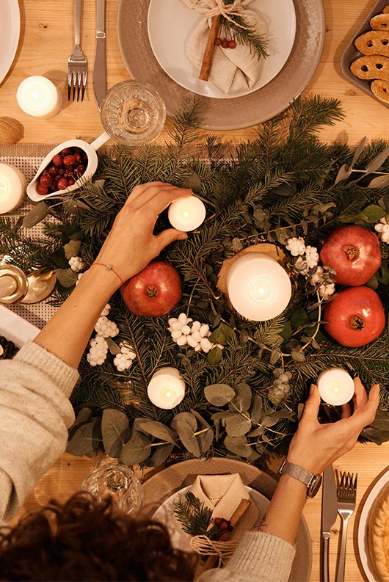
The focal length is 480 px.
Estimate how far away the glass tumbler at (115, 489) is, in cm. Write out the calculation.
Edge pixels: (86, 478), (140, 505)
Physical size ≈ 11.0 cm
Apparent size = √((140 − 86)² + (505 − 478)²) = 60 px
Distance = focal length × physical size ÷ apparent size = 480 × 11.0 ÷ 60 = 88.0 cm
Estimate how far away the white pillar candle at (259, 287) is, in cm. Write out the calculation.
Edge pixels: (258, 253), (258, 321)
Physical size ≈ 10.2 cm
Apparent size = 321 − 253 = 68 px
Distance = focal length × physical size ÷ apparent size = 480 × 10.2 ÷ 68 = 72.0 cm
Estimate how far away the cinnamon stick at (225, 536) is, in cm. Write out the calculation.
Edge pixels: (249, 500), (206, 570)
Physical size ≈ 14.3 cm
Apparent size = √((249 − 206)² + (570 − 500)²) = 82 px
Distance = focal length × physical size ÷ apparent size = 480 × 14.3 ÷ 82 = 83.7 cm
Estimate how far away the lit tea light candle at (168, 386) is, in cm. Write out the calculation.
Edge pixels: (166, 367), (166, 410)
Physical size ≈ 7.1 cm
Apparent size = 410 − 367 = 43 px
Distance = focal length × physical size ÷ apparent size = 480 × 7.1 ÷ 43 = 79.3 cm
